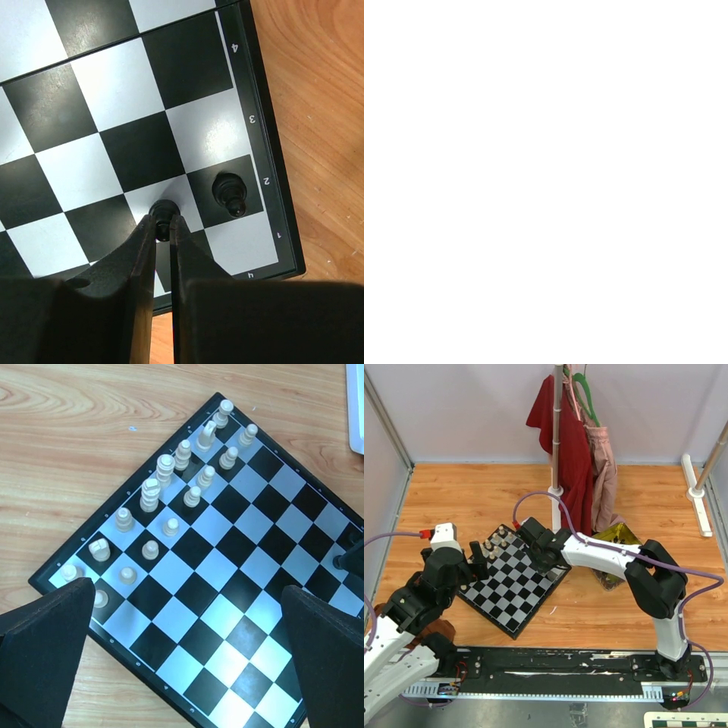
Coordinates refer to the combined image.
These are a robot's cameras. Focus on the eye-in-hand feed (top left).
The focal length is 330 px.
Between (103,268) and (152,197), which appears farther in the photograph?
(152,197)

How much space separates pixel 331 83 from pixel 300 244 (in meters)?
0.083

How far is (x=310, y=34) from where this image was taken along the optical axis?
0.151 m

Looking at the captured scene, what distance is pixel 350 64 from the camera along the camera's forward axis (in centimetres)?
15.6

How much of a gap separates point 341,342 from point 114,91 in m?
0.130

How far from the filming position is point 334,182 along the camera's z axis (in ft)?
0.587

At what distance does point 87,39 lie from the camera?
0.432 feet

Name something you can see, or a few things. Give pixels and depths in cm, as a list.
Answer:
- board (11, 114): 14.1 cm

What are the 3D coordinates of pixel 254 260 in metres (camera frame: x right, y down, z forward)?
(0.039, 0.042, 0.176)

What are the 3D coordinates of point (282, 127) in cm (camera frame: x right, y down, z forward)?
(5.1, -2.8, 16.6)

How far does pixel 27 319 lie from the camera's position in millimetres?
31

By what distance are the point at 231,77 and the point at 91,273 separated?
100 millimetres

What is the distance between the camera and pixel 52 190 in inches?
6.10

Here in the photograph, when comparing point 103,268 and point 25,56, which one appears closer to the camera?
point 103,268

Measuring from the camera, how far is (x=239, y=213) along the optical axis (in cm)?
13.9

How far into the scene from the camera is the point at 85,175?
0.502 ft

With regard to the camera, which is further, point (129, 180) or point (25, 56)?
point (129, 180)
